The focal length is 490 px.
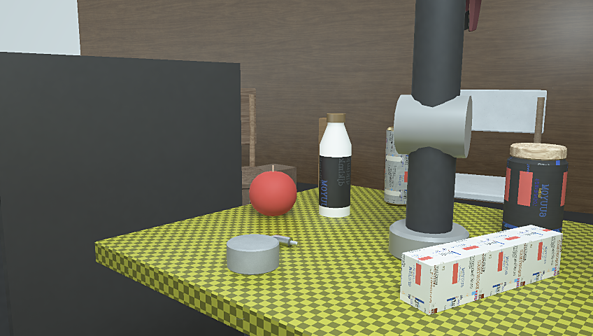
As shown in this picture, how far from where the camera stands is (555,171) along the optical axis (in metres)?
0.615

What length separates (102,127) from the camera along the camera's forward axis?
0.967 meters

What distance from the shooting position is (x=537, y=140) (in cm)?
212.3

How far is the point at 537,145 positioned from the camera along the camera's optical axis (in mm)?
650

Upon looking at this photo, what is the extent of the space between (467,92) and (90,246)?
1802 mm

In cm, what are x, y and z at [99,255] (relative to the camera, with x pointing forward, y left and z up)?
(64.8, 25.9, -11.4)

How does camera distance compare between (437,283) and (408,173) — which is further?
(408,173)

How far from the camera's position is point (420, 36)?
0.553 meters

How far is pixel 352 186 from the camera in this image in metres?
1.012

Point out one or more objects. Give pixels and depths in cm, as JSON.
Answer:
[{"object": "plug", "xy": [285, 241], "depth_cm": 62.9}, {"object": "box", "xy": [478, 267], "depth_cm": 47.2}, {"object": "jar", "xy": [535, 186], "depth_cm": 62.1}, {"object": "cylinder", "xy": [252, 254], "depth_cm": 53.4}]

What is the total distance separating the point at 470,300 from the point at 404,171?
38.0 cm

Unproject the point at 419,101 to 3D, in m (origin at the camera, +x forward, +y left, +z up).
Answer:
(0.561, -0.140, 0.075)

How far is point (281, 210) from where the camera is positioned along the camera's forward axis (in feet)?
2.488

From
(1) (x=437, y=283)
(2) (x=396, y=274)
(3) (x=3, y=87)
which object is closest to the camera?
(1) (x=437, y=283)

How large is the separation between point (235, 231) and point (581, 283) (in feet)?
1.405

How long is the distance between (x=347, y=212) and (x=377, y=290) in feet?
0.953

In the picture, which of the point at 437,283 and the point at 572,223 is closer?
the point at 437,283

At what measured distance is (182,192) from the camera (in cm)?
113.0
